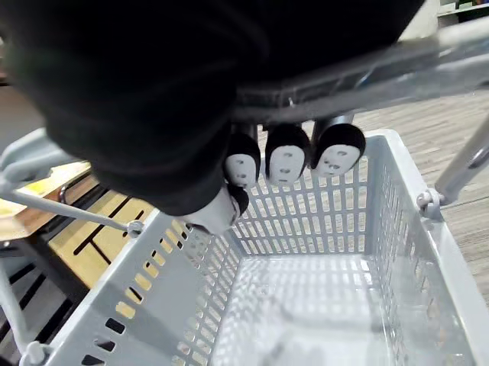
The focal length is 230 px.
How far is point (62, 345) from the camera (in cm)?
16.9
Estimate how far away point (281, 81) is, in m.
0.065
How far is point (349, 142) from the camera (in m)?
0.086
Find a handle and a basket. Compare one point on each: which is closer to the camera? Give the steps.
Handle: at (471, 160), depth ~ 10.4 cm
Basket: at (333, 274), depth ~ 33.9 cm
Depths: 10.4 < 33.9
Closer to the camera: handle
